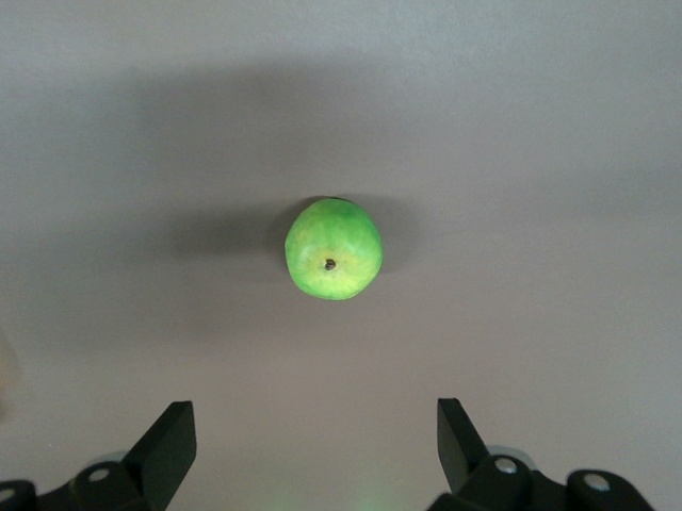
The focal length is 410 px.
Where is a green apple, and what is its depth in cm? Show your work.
Position in the image: (333, 245)
Edge pixels: (297, 285), (368, 215)
Size in pixels = sqrt((368 - 297)**2 + (285 - 215)**2) = 100 px
Physical size ~ 8.0 cm
Depth = focal length * physical size / size in pixels = 410 * 8.0 / 100 = 32.8 cm
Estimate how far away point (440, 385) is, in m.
0.46
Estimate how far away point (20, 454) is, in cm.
49.6
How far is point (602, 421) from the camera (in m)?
0.48
